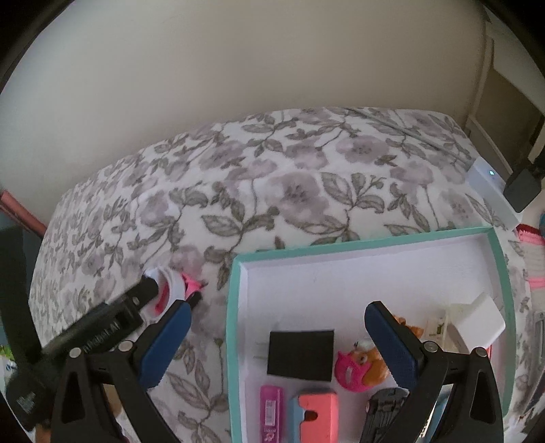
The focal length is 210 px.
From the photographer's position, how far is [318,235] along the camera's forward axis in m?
0.212

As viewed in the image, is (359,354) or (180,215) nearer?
(359,354)

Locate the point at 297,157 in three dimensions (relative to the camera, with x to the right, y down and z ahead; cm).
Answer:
(2.9, -11.0, 26.4)

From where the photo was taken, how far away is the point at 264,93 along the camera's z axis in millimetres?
327

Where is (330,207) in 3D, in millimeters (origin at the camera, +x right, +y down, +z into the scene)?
(60, -36, 223)

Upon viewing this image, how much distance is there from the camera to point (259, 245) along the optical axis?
0.220 metres

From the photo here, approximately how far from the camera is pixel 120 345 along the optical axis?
0.196 ft

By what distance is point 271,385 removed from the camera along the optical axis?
0.497 ft

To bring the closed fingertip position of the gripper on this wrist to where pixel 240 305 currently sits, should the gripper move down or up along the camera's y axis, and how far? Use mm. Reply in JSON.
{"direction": "down", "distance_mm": 23}

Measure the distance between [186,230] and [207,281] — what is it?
77mm

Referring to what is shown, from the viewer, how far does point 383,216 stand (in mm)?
207

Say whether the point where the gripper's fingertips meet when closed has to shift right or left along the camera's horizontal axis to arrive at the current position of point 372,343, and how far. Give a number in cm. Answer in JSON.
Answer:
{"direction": "right", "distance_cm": 6.9}

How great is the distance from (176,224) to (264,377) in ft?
0.696

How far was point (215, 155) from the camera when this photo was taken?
30.3 centimetres

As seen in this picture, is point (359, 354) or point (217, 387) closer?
point (359, 354)

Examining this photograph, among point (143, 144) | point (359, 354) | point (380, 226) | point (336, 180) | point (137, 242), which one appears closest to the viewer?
point (359, 354)

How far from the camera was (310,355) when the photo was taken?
137 millimetres

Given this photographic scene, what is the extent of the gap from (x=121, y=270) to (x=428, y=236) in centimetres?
38.8

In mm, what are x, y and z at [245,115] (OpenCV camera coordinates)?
(-61, -250, 362)

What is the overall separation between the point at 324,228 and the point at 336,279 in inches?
2.22

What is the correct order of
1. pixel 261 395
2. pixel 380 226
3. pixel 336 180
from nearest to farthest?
pixel 261 395 → pixel 380 226 → pixel 336 180

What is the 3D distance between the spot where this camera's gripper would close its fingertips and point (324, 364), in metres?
0.064

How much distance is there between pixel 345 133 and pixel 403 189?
12.7 centimetres

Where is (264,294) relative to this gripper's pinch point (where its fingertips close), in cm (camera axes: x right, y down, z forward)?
(-1.2, 1.5, 6.5)

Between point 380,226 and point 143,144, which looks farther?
point 143,144

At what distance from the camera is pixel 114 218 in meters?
0.302

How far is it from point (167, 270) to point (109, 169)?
1.499 feet
